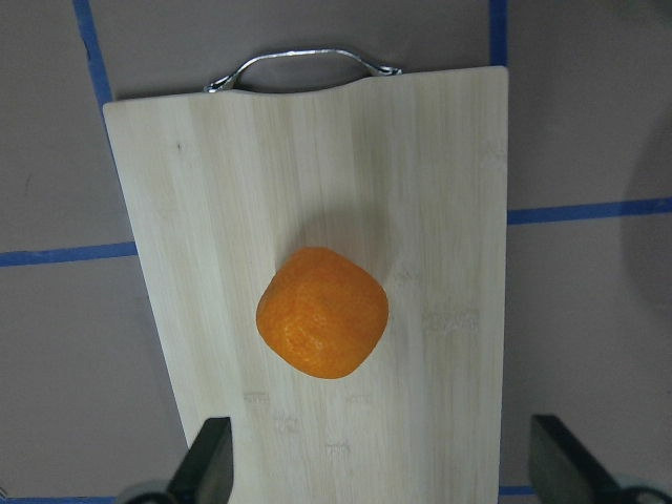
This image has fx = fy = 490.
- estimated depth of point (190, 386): 321 mm
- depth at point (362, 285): 240 mm
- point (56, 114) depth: 262 mm
